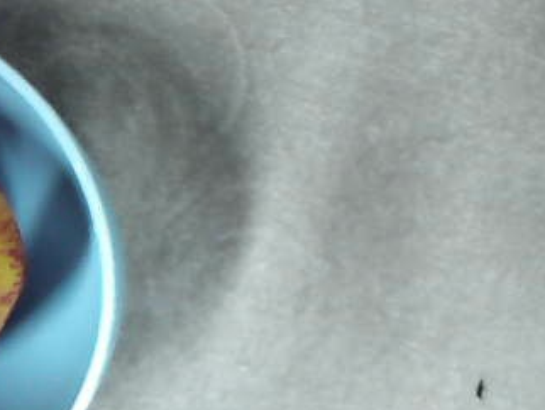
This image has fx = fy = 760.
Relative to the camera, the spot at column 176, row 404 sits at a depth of 0.222 meters.
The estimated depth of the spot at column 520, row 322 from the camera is 0.215 meters.
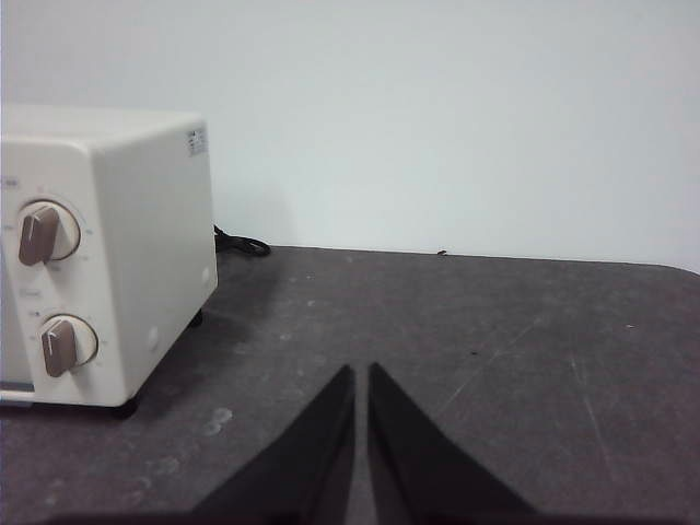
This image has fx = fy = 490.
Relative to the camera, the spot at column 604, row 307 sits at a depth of 0.600 meters.
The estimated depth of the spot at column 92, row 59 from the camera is 0.650 meters.
